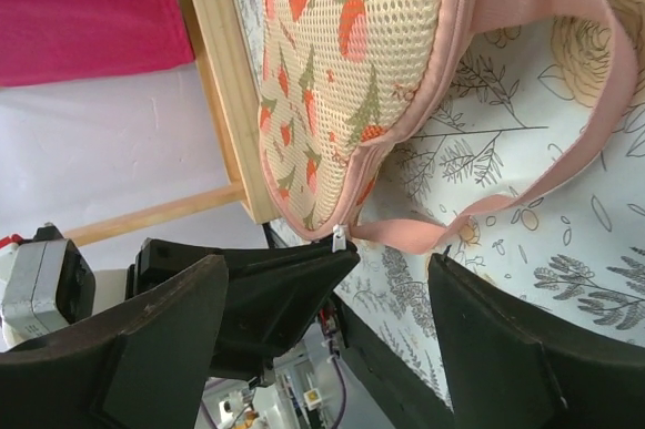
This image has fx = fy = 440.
Question: how much left or right till im lined up with the bag at (373, 18)
Answer: Right: 1.6 centimetres.

Question: find the forward offset of the bag at (373, 18) from the fingertips along the gripper's axis
Answer: About 6.6 centimetres.

